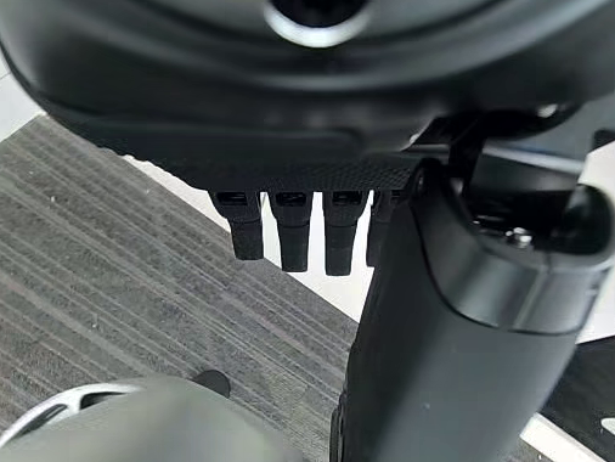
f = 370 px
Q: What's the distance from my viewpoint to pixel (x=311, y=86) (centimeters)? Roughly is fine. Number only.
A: 5
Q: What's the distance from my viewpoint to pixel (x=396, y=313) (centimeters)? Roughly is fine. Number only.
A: 6
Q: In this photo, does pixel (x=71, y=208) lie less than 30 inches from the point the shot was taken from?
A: yes
